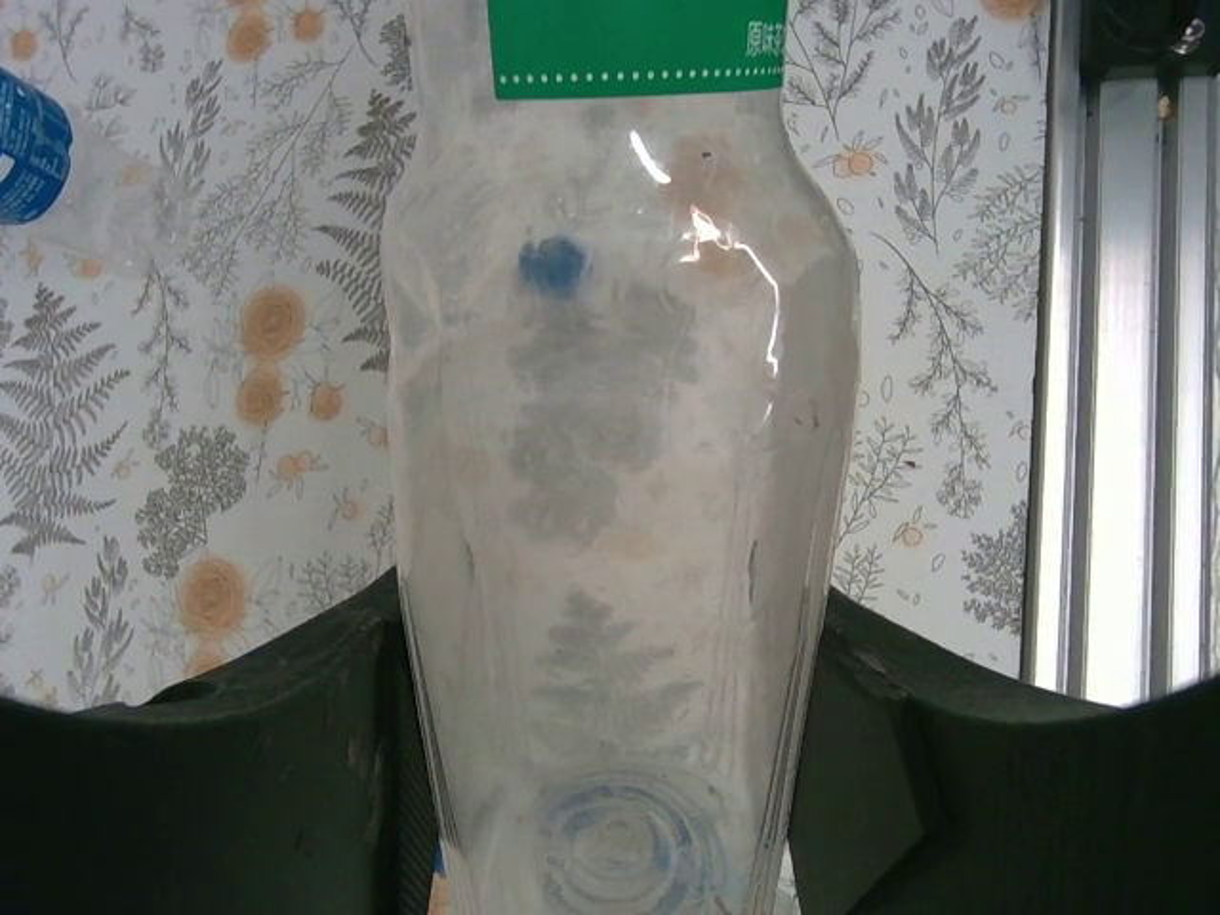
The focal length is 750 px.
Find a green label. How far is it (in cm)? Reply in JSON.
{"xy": [557, 48], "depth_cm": 6.7}
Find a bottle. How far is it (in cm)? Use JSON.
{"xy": [82, 195], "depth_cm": 36.4}
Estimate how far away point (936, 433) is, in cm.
31.8
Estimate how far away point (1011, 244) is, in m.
0.322
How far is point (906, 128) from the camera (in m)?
0.339
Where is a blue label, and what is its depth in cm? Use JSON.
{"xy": [35, 132], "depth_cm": 33.1}
